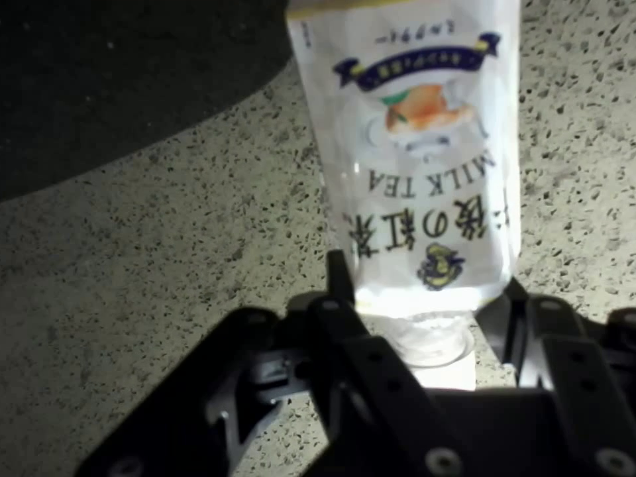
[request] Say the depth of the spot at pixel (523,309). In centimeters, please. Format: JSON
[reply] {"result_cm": 13.0}
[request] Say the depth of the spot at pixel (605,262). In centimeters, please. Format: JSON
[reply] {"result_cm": 22.8}
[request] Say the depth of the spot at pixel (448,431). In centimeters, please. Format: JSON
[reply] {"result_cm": 7.5}
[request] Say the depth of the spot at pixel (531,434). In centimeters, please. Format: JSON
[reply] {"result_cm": 8.5}
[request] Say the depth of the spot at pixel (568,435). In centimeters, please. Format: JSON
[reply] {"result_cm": 7.6}
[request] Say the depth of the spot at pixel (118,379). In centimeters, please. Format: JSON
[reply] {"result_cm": 32.3}
